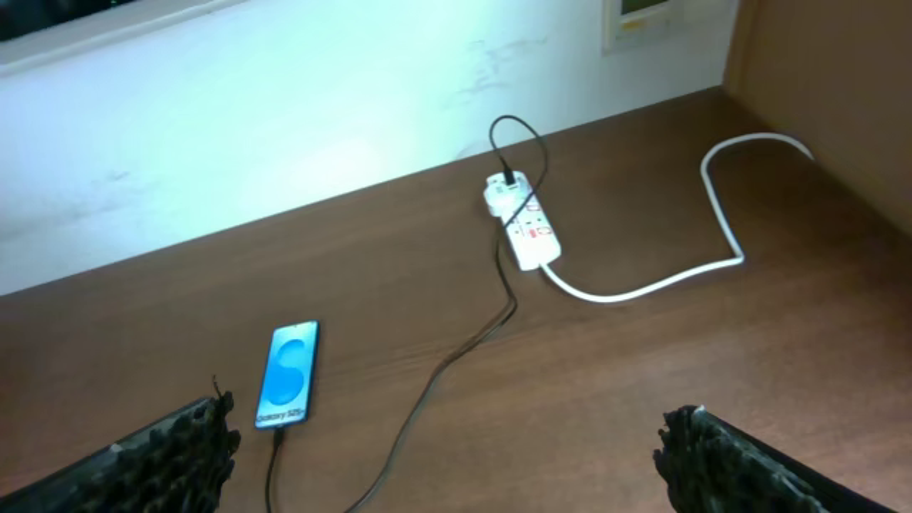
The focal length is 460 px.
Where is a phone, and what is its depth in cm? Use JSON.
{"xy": [282, 406], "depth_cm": 61.5}
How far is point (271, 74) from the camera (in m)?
0.722
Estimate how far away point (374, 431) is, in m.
0.573
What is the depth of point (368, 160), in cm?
86.4
